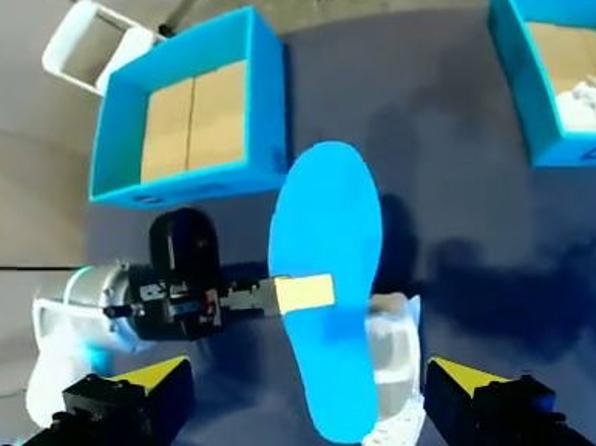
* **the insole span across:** 0.064 meters
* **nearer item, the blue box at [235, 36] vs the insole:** the insole
